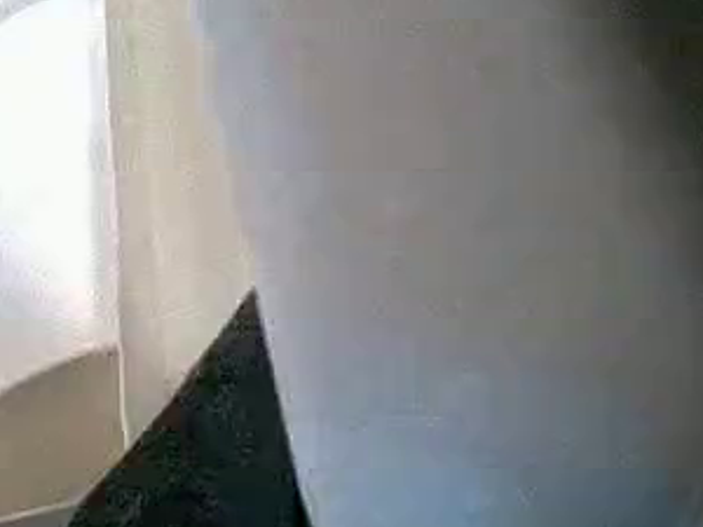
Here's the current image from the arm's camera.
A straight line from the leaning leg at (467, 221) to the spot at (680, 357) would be 0.5 in long.
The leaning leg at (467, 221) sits 1.8 in from the camera.
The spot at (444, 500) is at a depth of 2.5 in.
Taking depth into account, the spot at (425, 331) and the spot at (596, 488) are 0.6 in apart.
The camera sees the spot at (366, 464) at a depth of 2.6 in.
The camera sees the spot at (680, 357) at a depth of 1.9 in.
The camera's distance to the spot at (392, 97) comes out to 1.7 in.
